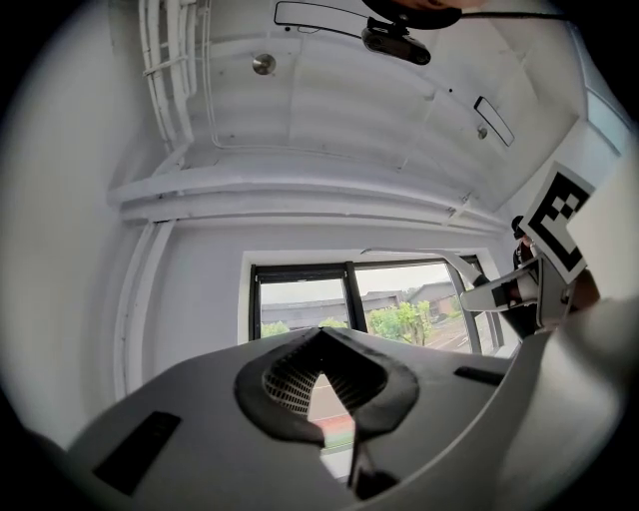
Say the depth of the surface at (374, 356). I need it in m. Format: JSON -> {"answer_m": 0.06}
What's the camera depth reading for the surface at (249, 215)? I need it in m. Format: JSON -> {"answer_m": 1.06}
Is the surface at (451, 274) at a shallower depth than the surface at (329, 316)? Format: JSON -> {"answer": false}
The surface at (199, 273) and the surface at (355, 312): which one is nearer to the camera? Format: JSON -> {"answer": "surface at (199, 273)"}
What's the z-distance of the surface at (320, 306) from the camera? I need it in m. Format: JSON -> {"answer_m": 1.38}
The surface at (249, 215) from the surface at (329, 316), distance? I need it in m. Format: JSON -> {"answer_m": 1.13}
